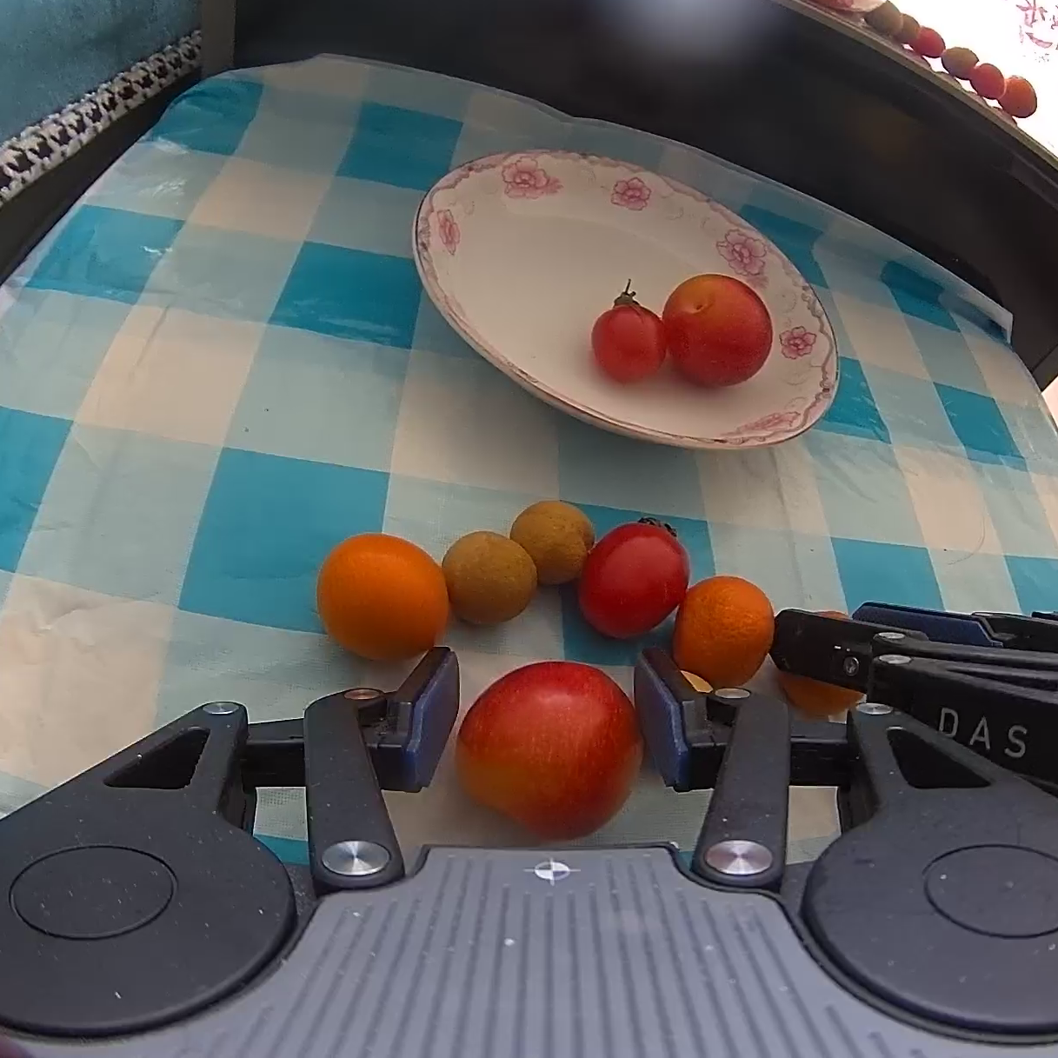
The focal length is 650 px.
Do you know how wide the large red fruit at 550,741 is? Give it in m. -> 0.04 m
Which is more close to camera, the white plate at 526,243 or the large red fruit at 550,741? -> the large red fruit
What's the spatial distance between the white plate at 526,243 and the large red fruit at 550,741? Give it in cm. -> 23 cm
